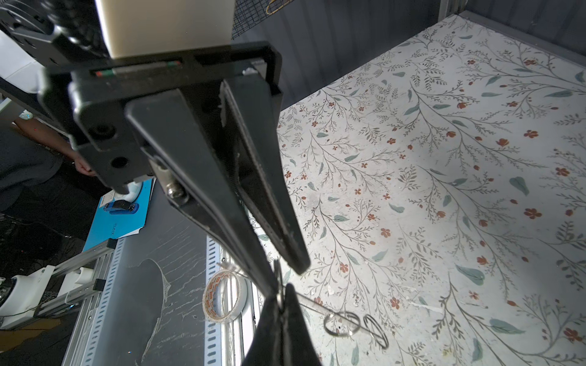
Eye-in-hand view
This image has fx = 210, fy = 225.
Prompt: From where the camera stands, is the spot at pixel (472,104) or the spot at pixel (156,148) closer?
Response: the spot at pixel (156,148)

Prompt: Which is closer to where the photo was taken from, the spot at pixel (251,149) or the spot at pixel (182,303)?
Response: the spot at pixel (251,149)

Prompt: how much further is the spot at pixel (302,69) than the spot at pixel (328,320) from the cam
Use inches.
Response: 12.6in

Prompt: In three-dimensional space, how far apart are the spot at pixel (472,104) and the spot at pixel (182,303)? Use inches.
Response: 29.3in

Prompt: What distance is the spot at pixel (136,334) from the camera at? Use inches.
Response: 19.0in

Prompt: What is the distance between the spot at pixel (251,149) and the spot at pixel (136,334), measured point to point? Use inches.
Response: 24.8in

